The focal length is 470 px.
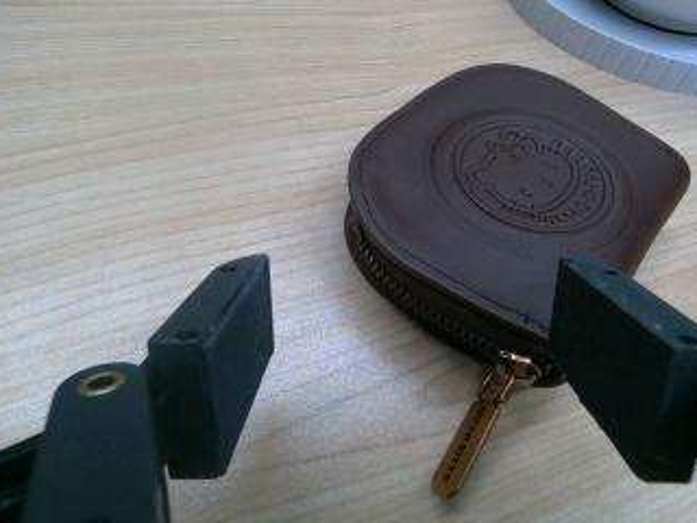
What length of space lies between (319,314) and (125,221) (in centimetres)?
6.8

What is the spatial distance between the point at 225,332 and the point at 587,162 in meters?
0.126

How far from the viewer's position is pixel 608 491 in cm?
11.5

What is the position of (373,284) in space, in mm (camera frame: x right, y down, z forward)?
(8, 7, 142)

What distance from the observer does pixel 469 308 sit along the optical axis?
11.9 centimetres

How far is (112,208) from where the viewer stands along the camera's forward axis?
0.152 meters

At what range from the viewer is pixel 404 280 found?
0.411 ft

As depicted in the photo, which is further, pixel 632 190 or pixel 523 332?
pixel 632 190

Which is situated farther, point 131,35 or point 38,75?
point 131,35

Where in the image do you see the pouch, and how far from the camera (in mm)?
(515, 173), 141 mm

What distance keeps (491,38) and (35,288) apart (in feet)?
0.758

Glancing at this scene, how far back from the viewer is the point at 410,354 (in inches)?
5.23

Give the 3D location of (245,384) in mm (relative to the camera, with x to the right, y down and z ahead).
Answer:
(-18, 21, 83)

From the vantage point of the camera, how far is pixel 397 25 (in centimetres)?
24.0

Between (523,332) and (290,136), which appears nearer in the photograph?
(523,332)

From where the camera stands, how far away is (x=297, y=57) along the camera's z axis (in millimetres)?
213

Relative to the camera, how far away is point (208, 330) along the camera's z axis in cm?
7.0

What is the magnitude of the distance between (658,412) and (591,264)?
30 millimetres
